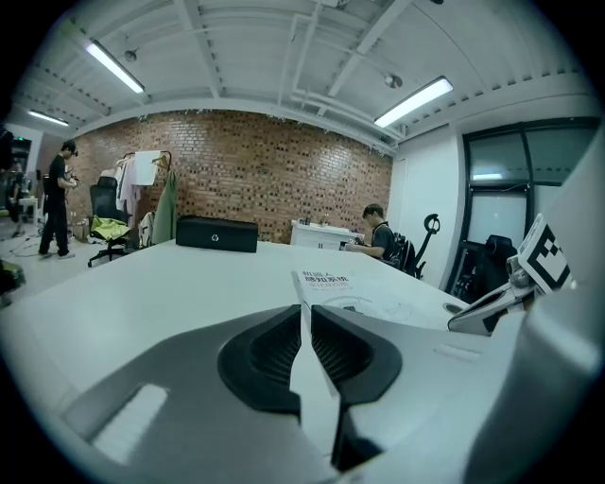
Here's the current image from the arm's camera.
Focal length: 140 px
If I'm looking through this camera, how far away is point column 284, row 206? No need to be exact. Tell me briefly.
2.1 m from the camera.

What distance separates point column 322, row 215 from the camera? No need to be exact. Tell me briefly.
Maybe 2.3 m.

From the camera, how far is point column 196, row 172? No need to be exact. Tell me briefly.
1.7 m.

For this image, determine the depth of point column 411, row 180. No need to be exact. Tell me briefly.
2.0 m.

